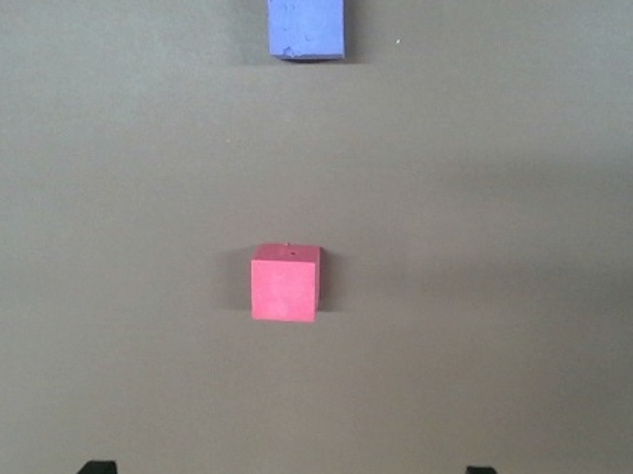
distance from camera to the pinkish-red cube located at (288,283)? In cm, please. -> 54.5 centimetres
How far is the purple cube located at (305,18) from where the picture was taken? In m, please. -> 0.492 metres
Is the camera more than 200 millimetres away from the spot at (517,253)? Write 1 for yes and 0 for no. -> 1
